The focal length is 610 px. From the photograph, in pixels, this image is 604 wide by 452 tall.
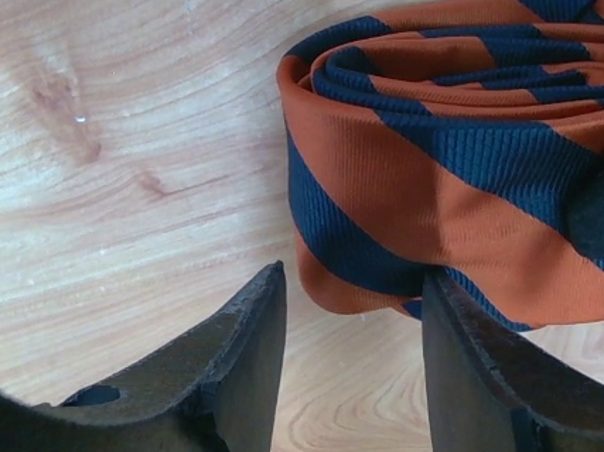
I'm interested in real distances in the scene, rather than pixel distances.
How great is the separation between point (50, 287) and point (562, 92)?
0.16 m

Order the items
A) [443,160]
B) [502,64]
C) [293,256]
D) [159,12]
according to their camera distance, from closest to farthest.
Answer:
[443,160] < [502,64] < [159,12] < [293,256]

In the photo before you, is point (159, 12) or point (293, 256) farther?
point (293, 256)

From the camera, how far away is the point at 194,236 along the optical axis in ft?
0.60

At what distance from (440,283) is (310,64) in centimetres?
6.2

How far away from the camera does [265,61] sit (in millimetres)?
163

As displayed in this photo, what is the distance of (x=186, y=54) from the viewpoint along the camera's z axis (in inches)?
6.49

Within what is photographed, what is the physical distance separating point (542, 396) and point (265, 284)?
0.07 metres

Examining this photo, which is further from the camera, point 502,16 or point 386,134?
point 502,16

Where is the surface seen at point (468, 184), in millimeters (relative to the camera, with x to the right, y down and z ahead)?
(34, -8, 120)

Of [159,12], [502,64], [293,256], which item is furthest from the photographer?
[293,256]

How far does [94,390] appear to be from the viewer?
0.08 metres

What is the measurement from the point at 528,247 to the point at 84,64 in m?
0.12

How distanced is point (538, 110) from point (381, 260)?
4.6 centimetres

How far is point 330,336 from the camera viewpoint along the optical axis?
192mm

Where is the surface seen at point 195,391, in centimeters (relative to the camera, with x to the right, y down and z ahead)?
(-1.3, 2.0, 7.7)

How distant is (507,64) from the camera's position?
5.52 inches

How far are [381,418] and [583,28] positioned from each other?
13.3cm

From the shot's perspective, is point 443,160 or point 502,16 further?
point 502,16

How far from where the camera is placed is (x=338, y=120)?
0.396ft

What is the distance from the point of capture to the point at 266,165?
17.4 centimetres

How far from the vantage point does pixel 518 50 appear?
0.14 m

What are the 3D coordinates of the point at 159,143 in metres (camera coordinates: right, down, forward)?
(-0.039, -0.023, 0.175)
